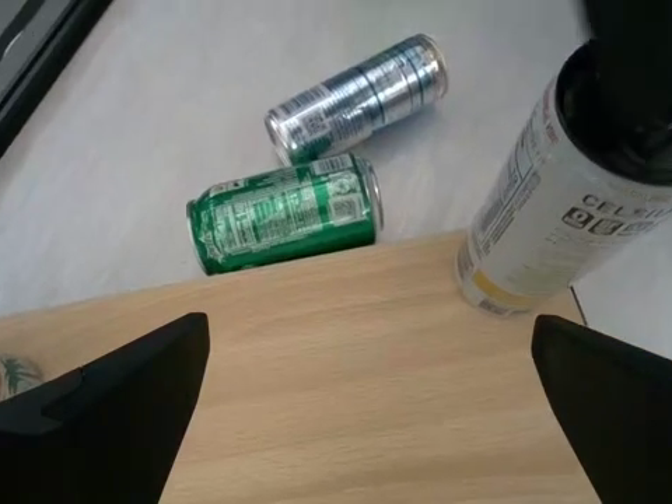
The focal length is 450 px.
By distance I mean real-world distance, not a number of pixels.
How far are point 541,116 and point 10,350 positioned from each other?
12.75 inches

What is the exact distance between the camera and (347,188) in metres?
0.287

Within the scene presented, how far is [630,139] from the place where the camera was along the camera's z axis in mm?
129

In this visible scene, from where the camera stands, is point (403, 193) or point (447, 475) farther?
point (403, 193)

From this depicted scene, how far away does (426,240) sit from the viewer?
289 mm

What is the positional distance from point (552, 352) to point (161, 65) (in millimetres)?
422

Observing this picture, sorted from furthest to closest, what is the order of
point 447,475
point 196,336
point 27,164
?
point 27,164, point 447,475, point 196,336

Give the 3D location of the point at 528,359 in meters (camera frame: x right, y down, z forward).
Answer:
(0.108, 0.060, 0.258)

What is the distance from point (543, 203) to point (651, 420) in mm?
99

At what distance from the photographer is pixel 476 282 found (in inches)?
9.57

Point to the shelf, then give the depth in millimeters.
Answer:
(380, 378), 261 millimeters

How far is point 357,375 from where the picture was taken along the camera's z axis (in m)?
0.262

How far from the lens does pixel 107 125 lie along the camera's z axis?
15.37 inches

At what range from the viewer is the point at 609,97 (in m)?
0.122

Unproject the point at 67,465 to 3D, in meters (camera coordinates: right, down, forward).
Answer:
(-0.035, 0.028, 0.057)

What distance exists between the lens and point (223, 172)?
36.7 centimetres

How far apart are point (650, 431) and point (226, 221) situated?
9.73 inches

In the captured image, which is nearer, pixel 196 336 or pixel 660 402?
pixel 660 402
